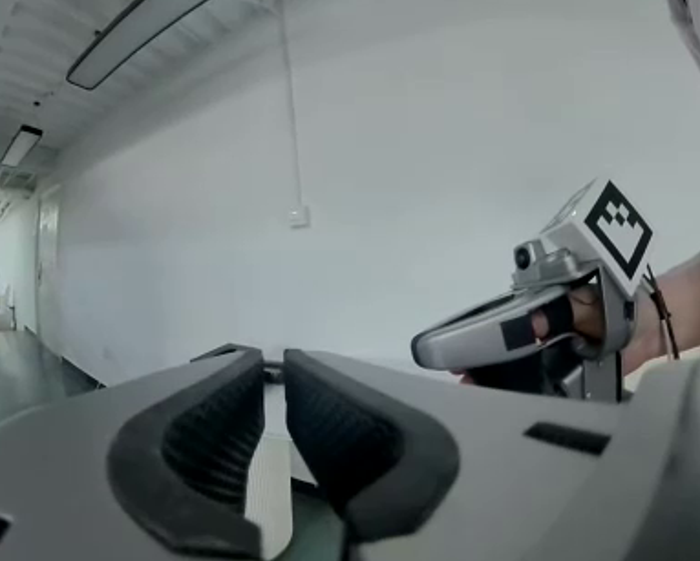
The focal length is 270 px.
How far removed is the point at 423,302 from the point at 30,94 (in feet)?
10.433

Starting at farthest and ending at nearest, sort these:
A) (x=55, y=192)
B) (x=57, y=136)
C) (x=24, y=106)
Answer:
1. (x=55, y=192)
2. (x=57, y=136)
3. (x=24, y=106)

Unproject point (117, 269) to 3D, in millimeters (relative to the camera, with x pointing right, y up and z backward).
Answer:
(-1654, 2, -1554)

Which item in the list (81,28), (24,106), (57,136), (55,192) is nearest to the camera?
(81,28)

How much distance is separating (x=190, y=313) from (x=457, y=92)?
5.443 feet

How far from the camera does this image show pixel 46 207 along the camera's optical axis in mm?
2073

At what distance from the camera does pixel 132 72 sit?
47.34 inches

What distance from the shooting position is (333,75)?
1.041 meters

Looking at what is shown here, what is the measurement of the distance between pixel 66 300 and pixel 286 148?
9.257ft

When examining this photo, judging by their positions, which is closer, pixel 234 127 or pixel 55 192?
pixel 234 127

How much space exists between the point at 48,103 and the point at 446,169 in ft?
10.130

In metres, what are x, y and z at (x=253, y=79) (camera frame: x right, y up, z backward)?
(-0.463, 1.056, -1.136)

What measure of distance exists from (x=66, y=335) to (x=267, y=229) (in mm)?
2777

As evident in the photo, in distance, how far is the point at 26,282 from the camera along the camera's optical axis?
244.8cm

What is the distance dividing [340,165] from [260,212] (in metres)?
0.431

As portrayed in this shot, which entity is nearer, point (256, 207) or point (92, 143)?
point (256, 207)

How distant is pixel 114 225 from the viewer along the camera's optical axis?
1.545 metres

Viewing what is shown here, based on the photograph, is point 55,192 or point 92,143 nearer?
point 92,143

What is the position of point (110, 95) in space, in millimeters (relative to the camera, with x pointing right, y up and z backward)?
(-1920, 1482, -1358)

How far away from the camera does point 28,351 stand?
201.4 cm

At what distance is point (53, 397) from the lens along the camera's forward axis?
57.11 inches

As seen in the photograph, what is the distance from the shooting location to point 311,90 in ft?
3.522

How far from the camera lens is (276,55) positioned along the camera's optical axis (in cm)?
108.9
